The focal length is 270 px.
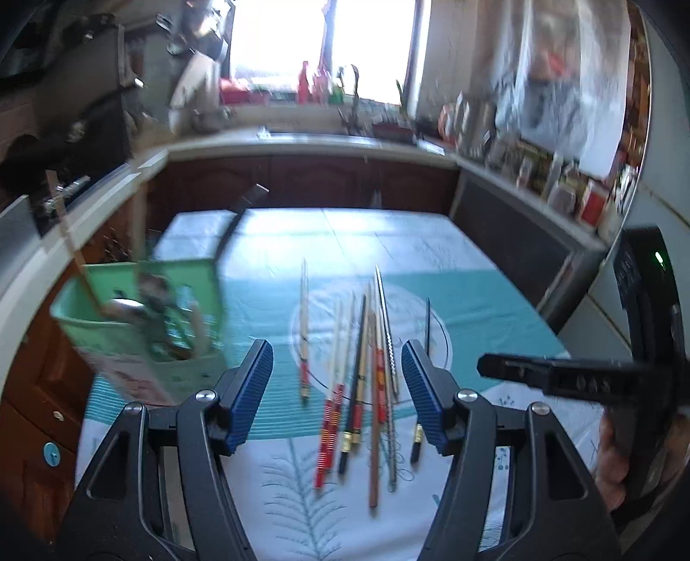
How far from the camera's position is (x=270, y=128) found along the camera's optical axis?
1171 millimetres

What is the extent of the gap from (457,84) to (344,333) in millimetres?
1630

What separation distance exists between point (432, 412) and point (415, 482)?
0.172m

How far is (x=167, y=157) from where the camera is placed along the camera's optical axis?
683 millimetres

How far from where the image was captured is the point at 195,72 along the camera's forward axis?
71.6 centimetres

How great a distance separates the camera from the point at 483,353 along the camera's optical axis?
299 millimetres

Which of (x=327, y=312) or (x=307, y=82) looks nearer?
(x=327, y=312)

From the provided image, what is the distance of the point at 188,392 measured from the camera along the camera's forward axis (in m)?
0.181

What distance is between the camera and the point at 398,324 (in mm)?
330

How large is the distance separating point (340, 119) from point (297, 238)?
1.052m

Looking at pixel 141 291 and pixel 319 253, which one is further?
pixel 319 253

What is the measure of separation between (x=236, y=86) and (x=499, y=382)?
152.1cm

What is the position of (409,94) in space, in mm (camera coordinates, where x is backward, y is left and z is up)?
(-1327, -439, 1081)

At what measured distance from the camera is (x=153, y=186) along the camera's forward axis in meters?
0.627

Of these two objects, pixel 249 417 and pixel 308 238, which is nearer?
pixel 249 417

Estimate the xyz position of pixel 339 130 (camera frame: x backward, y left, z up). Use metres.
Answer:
(-1.243, -0.007, 0.725)

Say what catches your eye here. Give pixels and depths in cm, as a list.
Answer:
- tabletop (431, 242): 53.5 cm
- green holder (142, 328): 13.9 cm

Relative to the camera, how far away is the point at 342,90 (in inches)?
47.57
